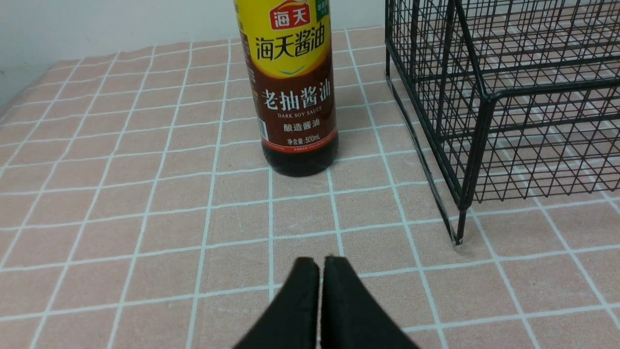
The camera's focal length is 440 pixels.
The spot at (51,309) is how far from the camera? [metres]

about 0.294 m

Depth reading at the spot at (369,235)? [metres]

about 0.324 m

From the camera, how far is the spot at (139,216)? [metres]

about 0.357 m

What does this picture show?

A bottle of dark soy sauce stands on a tiled surface next to a black mesh basket or rack, with the dark tips of a gripper at the bottom edge.

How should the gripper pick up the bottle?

Grip it firmly around its sides and keep it upright while lifting.

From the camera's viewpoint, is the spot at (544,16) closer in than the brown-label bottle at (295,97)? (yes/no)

no

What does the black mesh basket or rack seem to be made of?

Black-coated metal wire

